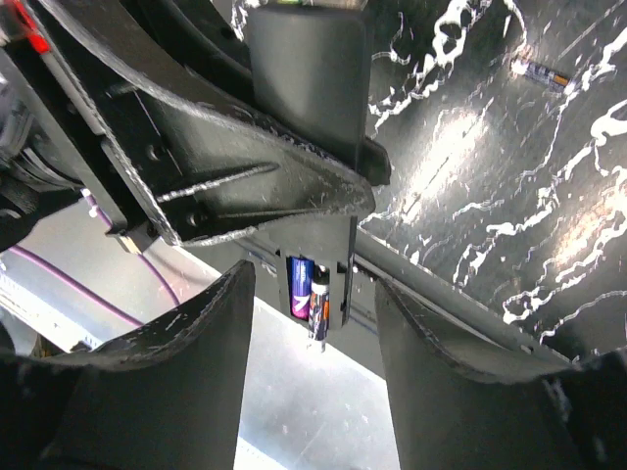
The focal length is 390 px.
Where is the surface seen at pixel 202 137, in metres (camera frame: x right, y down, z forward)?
(-0.041, -0.036, 0.136)

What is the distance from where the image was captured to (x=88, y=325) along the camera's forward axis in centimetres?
69.0

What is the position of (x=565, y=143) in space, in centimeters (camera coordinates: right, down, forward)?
(18.1, -7.0, 27.6)

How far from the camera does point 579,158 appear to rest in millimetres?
278

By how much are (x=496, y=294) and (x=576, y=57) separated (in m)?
0.202

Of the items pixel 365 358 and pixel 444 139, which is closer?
pixel 444 139

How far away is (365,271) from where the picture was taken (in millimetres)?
403

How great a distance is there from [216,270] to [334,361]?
0.188 m

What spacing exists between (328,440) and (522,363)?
583mm

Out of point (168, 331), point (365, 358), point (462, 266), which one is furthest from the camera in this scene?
point (365, 358)

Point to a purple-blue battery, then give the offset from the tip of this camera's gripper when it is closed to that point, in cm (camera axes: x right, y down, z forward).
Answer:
(299, 286), offset (-0.7, 0.3, 3.6)

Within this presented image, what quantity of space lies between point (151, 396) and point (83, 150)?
0.110 metres

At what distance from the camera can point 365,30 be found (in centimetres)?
10.3

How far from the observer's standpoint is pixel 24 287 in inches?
27.91

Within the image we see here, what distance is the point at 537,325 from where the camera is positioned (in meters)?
0.357

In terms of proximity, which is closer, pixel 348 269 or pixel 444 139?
pixel 348 269

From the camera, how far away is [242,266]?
0.150m

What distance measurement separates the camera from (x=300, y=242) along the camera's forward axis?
16.5cm
